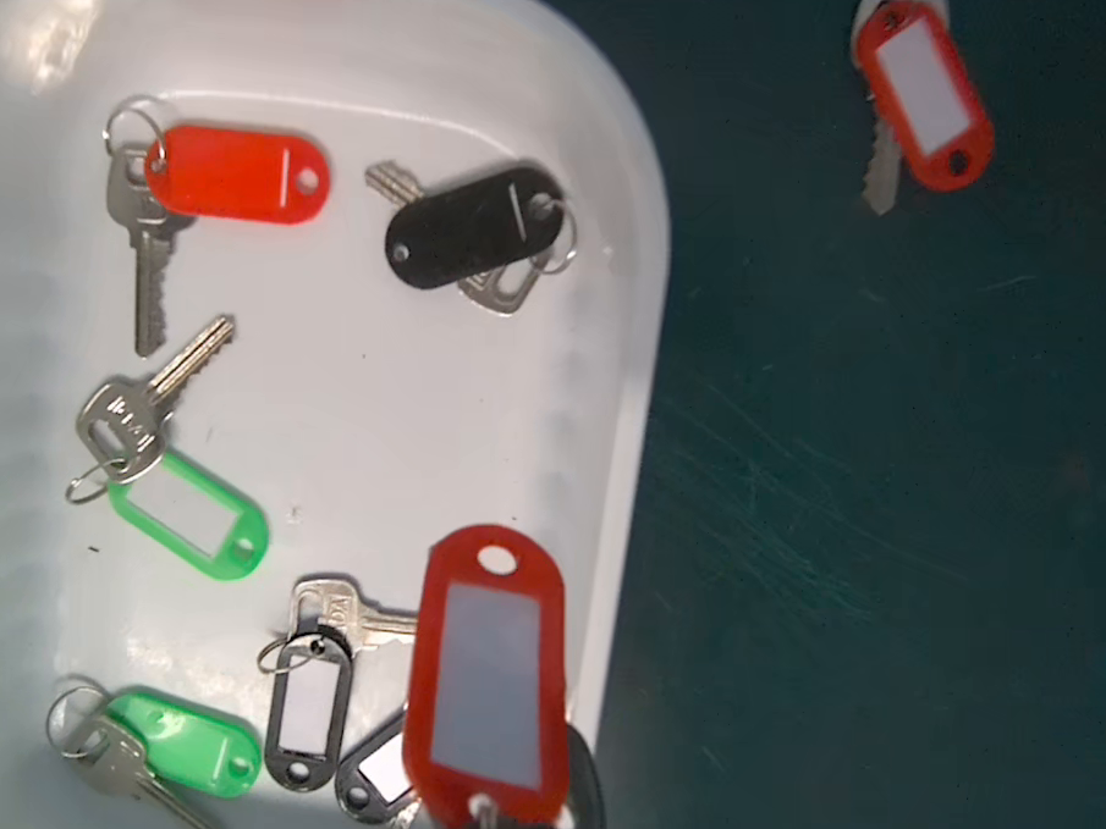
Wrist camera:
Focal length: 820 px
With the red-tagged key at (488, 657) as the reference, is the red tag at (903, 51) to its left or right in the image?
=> Right
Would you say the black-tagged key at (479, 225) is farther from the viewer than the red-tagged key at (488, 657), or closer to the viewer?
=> Farther
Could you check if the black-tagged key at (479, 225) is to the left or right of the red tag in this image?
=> Left
